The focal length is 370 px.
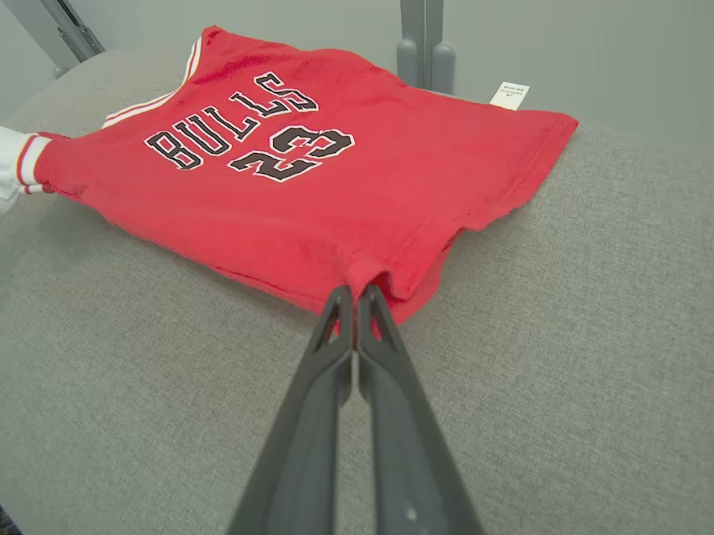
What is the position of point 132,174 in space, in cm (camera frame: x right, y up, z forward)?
(-19.1, 7.9, 30.0)

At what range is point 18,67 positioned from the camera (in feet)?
2.579

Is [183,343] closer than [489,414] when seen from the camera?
No

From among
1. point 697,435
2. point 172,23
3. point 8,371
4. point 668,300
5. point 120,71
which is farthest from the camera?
point 172,23

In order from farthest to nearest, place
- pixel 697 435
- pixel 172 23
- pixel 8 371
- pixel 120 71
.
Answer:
pixel 172 23 > pixel 120 71 > pixel 8 371 > pixel 697 435

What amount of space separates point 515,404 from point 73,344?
323 mm

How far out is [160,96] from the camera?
0.438 meters

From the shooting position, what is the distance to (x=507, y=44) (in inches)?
23.21

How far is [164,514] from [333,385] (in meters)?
0.222

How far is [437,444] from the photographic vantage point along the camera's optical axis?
0.061 metres

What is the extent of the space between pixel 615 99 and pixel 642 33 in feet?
0.343

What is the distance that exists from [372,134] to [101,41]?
1.222 metres

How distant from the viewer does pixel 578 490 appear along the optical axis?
0.188m

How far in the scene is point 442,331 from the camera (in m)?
0.236

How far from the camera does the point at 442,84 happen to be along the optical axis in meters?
0.693

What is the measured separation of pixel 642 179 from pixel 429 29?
1.628 feet

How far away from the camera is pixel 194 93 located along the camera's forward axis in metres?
0.382

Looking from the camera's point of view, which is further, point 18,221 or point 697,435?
point 18,221

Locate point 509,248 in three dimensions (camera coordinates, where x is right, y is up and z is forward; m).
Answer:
(0.107, 0.013, 0.261)

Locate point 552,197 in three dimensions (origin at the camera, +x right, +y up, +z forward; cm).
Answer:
(14.8, 5.3, 28.1)

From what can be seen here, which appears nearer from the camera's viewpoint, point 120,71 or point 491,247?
point 491,247

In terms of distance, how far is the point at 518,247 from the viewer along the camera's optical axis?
261mm

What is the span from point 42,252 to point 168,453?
0.247 m
